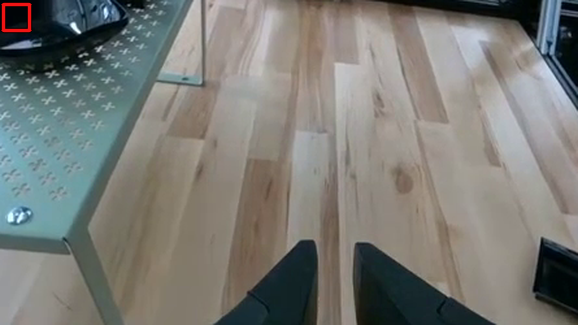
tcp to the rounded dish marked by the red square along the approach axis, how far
165 mm.
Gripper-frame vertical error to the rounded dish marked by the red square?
67 mm up.
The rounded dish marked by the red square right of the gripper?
No.
